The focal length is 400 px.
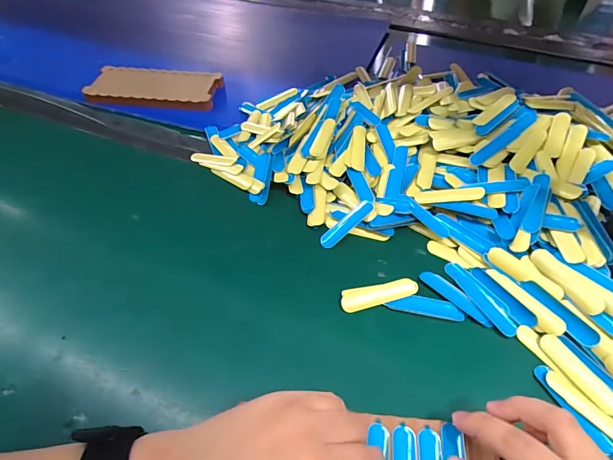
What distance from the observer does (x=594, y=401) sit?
274mm

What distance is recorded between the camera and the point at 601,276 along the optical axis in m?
0.305

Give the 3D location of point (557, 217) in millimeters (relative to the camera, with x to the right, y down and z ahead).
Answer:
(214, -11, 337)

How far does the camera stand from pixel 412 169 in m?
0.407

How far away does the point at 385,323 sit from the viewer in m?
0.319

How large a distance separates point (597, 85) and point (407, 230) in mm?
421

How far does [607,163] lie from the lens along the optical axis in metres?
0.355

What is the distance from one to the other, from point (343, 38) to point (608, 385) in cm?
59.6

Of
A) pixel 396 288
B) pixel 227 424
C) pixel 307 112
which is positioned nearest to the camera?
pixel 227 424

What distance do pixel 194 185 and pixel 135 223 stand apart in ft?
0.239

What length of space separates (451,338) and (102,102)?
509mm

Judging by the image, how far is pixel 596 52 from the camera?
24.06 inches

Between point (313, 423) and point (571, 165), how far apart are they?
33.2 cm

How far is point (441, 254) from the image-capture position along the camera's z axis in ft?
1.178

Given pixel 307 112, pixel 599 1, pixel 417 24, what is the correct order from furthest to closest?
pixel 599 1, pixel 417 24, pixel 307 112

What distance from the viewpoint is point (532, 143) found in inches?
15.47

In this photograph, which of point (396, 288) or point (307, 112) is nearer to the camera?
point (396, 288)

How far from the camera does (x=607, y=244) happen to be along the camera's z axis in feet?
1.022

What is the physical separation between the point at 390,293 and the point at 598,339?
15.1cm

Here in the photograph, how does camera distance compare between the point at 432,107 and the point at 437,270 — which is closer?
the point at 437,270

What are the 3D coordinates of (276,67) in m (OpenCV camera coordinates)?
(-0.048, -0.254, 0.617)

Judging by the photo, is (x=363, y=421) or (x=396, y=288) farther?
(x=396, y=288)

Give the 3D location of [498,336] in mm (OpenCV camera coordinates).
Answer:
(149, 83, 308)
